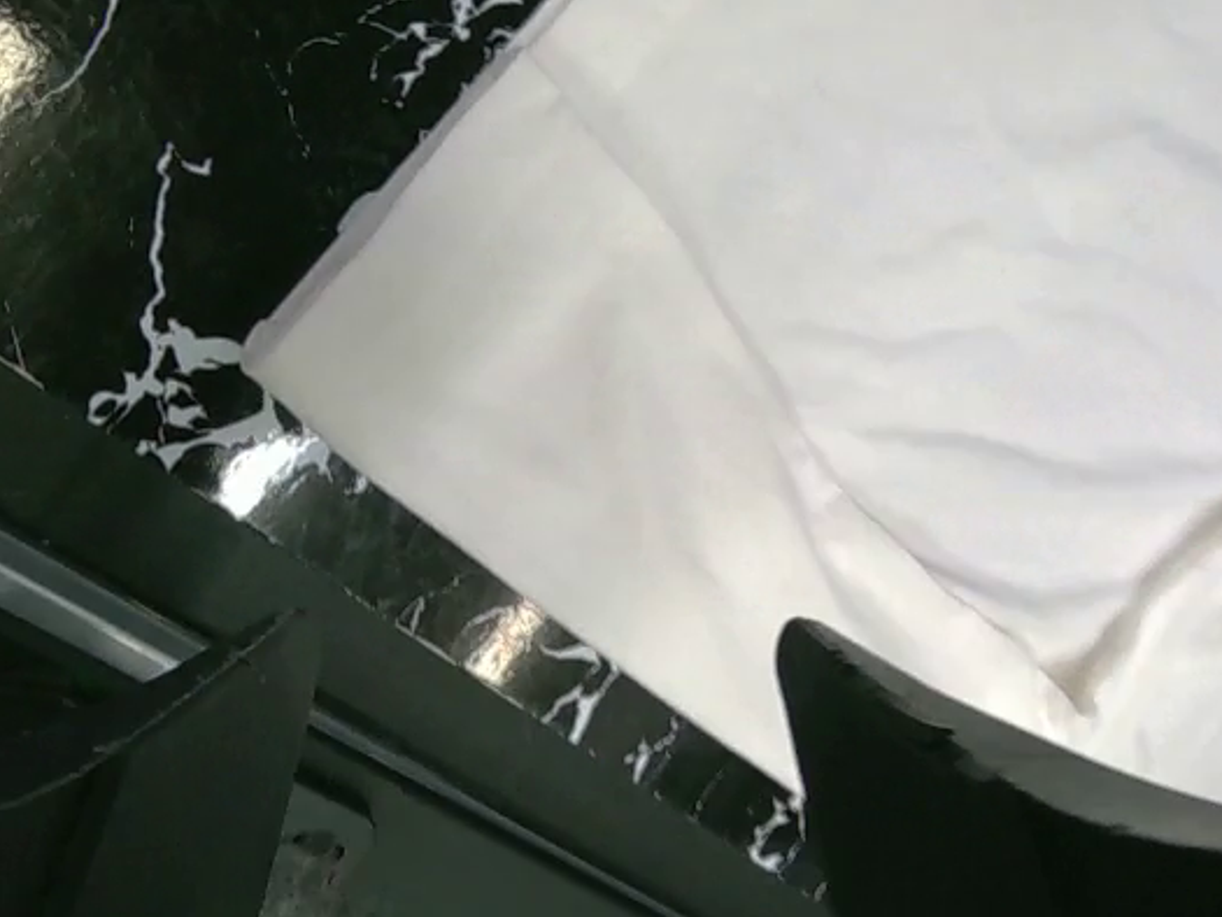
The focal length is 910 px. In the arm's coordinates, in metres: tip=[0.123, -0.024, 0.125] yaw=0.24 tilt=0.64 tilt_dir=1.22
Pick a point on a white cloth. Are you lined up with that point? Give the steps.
White cloth: at (841, 289)
Where the gripper would land, going straight down: (385, 456)
Error right in the picture ≈ 0.150 m
Error up in the picture ≈ 0.041 m
Picture right, in the arm's axes = (cos(yaw), sin(yaw)) = (cos(0.24), sin(0.24)) = (0.971, 0.238)
Picture up, in the arm's axes = (-sin(yaw), cos(yaw)) = (-0.238, 0.971)
Move = error right · picture right + error up · picture up = 0.150 · (0.971, 0.238) + 0.041 · (-0.238, 0.971) = (0.136, 0.076) m
Target = tip + move = (0.123, -0.024) + (0.136, 0.076) = (0.259, 0.052) m
Length of the move = √(0.136² + 0.076²) = 0.156 m
Lined up (within 0.02 m)? 0.156 ≥ 0.02, so no
